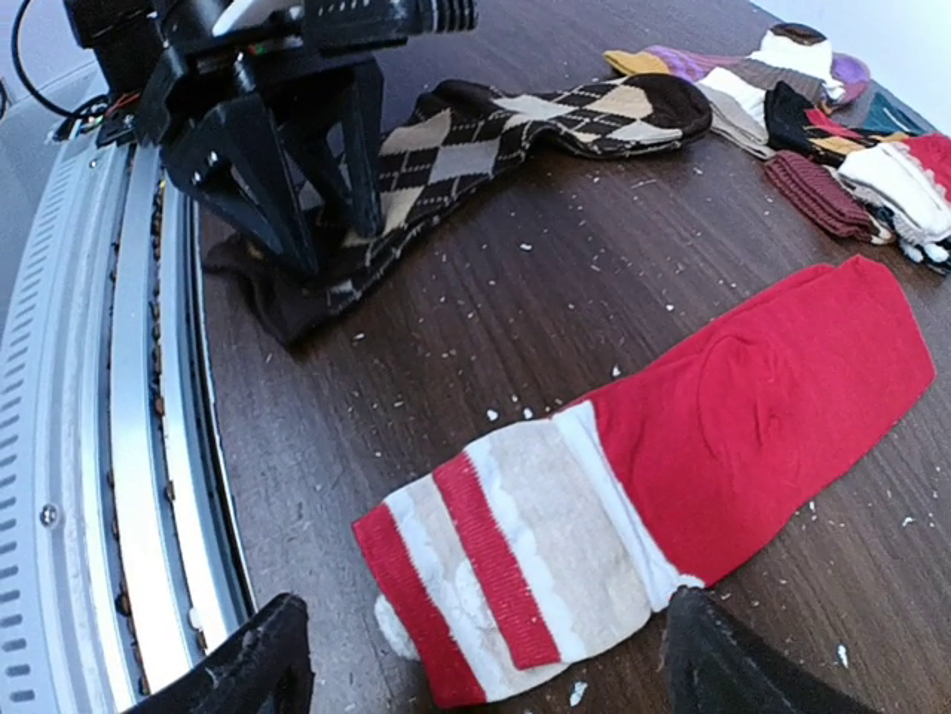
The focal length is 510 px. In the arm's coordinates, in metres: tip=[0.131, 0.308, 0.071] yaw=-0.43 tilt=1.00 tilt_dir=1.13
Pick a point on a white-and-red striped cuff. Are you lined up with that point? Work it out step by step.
White-and-red striped cuff: at (505, 543)
Going straight down, the gripper lands at: (488, 634)
Gap right in the picture ≈ 0.005 m
Gap up in the picture ≈ 0.029 m
Picture right, in the arm's axes = (cos(yaw), sin(yaw)) = (cos(-0.43), sin(-0.43)) = (0.909, -0.417)
Picture up, in the arm's axes = (-sin(yaw), cos(yaw)) = (0.417, 0.909)
Move = gap right * picture right + gap up * picture up = 0.005 * (0.909, -0.417) + 0.029 * (0.417, 0.909) = (0.017, 0.024) m
New position = tip + move = (0.131, 0.308) + (0.017, 0.024) = (0.148, 0.332) m
Distance to move = sqrt(0.017^2 + 0.024^2) = 0.029 m
Lined up (within 0.02 m)? 0.029 >= 0.02, so no
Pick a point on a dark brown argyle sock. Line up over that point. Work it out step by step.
Dark brown argyle sock: at (505, 127)
Going straight down, the gripper lands at: (488, 634)
Gap right in the picture ≈ 0.015 m
Gap up in the picture ≈ 0.250 m
Picture right, in the arm's axes = (cos(yaw), sin(yaw)) = (cos(-0.43), sin(-0.43)) = (0.909, -0.417)
Picture up, in the arm's axes = (-sin(yaw), cos(yaw)) = (0.417, 0.909)
Move = gap right * picture right + gap up * picture up = 0.015 * (0.909, -0.417) + 0.250 * (0.417, 0.909) = (0.118, 0.221) m
New position = tip + move = (0.131, 0.308) + (0.118, 0.221) = (0.249, 0.529) m
Distance to move = sqrt(0.118^2 + 0.221^2) = 0.251 m
Lined up before moving (within 0.02 m)? 0.251 >= 0.02, so no
